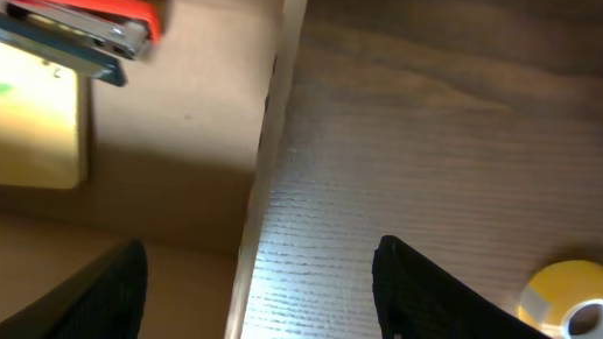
Prompt: Tell me the gap between the fingertips and the tape roll. Measure in mm. Roughly is fine.
Response: 182

